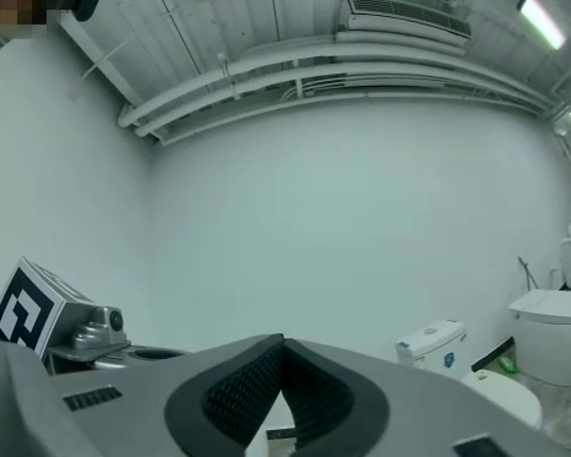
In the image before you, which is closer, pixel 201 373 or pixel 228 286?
pixel 201 373

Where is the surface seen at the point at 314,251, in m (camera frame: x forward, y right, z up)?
(1.135, 0.179, -0.144)

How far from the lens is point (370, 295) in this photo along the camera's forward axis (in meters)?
1.03

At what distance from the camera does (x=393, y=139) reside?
1.33 meters

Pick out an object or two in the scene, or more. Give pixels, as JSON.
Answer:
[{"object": "toilet", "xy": [488, 391]}]

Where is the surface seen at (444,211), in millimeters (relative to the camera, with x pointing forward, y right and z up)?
(1133, 1179, 154)

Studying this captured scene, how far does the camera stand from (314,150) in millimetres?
1340

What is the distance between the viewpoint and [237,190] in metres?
1.31

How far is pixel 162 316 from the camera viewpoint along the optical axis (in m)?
1.10

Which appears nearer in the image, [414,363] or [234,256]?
[414,363]

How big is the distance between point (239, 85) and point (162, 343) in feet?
6.49

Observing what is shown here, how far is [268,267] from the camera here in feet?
3.72

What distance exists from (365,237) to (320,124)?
970 millimetres

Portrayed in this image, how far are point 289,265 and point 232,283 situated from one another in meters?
0.39

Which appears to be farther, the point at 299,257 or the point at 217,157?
the point at 217,157

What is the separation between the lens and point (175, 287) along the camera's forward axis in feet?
3.79

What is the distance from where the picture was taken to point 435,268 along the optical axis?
1.03m

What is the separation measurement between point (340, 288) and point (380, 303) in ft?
0.91
